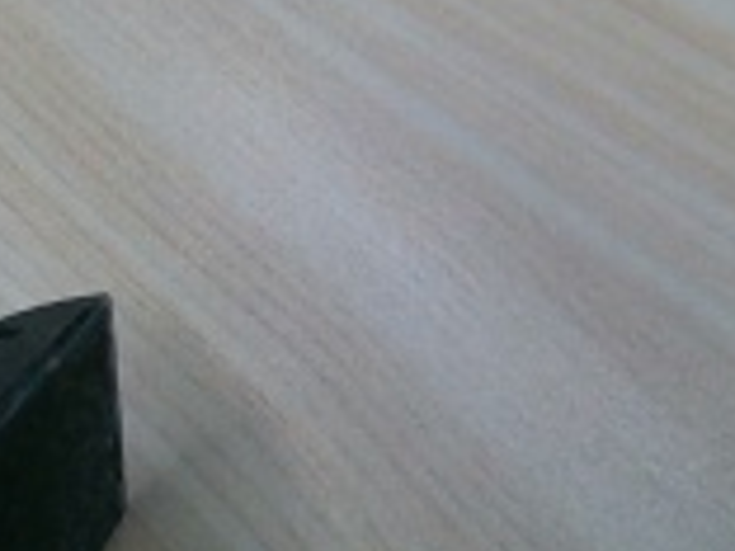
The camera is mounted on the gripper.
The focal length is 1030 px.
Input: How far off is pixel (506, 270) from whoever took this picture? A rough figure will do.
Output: 116 millimeters
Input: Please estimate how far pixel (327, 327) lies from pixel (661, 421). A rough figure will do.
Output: 37 millimeters
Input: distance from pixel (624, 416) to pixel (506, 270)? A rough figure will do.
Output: 21 millimeters
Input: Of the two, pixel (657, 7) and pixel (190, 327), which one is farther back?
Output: pixel (657, 7)
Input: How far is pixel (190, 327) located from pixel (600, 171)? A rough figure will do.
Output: 51 millimeters
